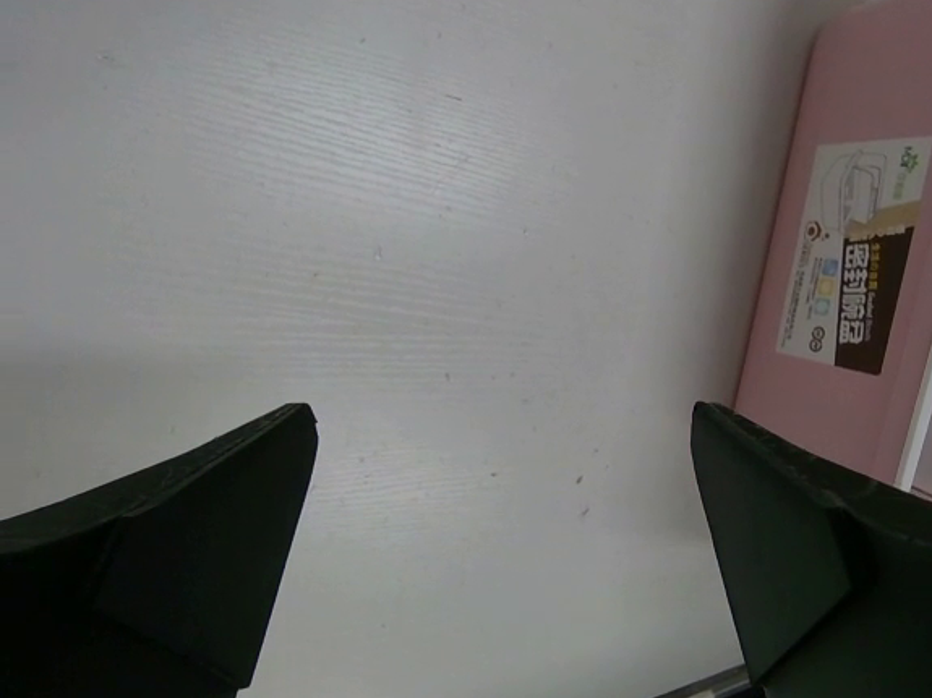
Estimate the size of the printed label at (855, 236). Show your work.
Real size ≈ 14.7 cm
Edge pixels: (828, 363), (877, 141)
Apparent size = √((877 − 828)² + (363 − 141)²) = 227 px
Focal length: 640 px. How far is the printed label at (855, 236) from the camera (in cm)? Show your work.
Distance from the camera = focal length × real size / apparent size = 640 × 14.7 / 227 = 41.4 cm
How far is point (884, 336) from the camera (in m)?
0.394
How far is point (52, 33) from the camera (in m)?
0.230
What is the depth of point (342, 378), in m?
0.319
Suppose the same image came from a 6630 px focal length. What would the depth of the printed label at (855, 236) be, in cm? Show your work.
Distance from the camera = focal length × real size / apparent size = 6630 × 14.7 / 227 = 429.3 cm
